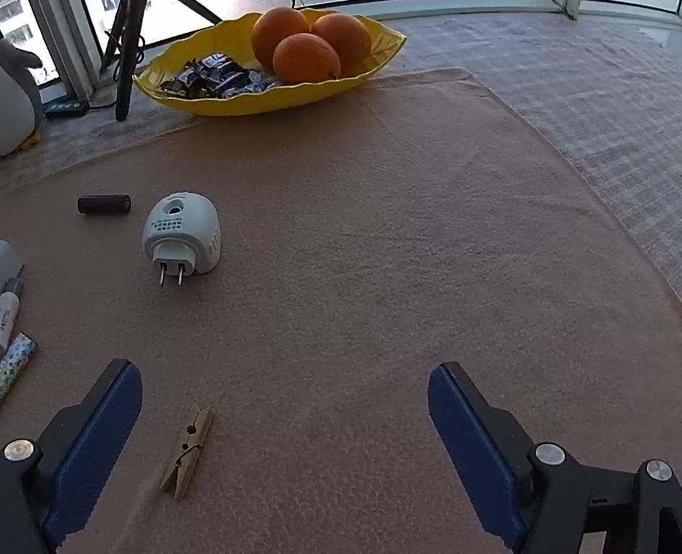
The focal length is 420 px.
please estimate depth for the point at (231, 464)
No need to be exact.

22 centimetres or so.

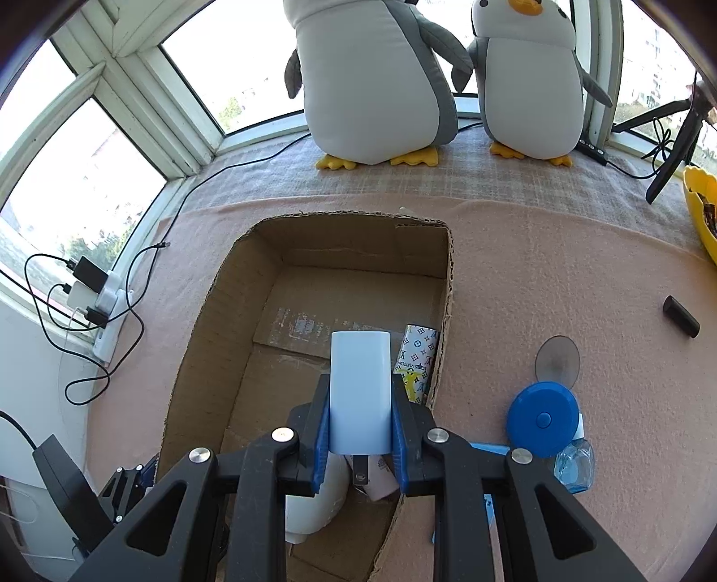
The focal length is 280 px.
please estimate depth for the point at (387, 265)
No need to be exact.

21 centimetres or so.

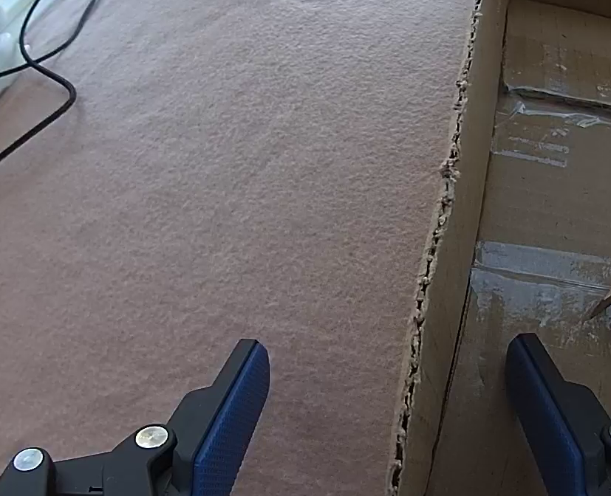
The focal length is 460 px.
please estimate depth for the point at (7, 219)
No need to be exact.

19 centimetres or so.

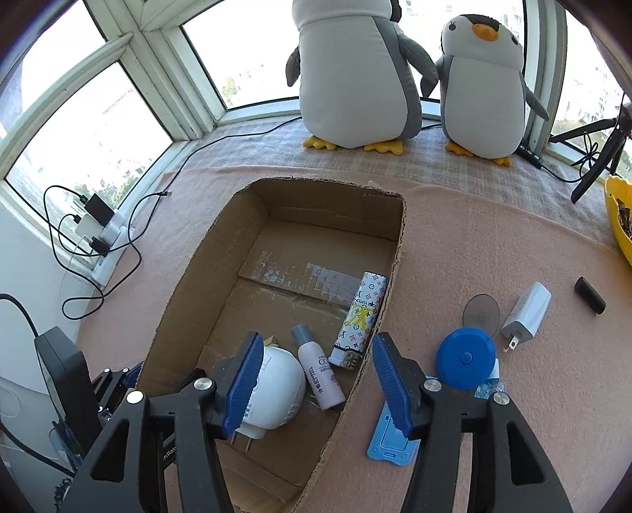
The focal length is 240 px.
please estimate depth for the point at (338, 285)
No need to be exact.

22 centimetres or so.

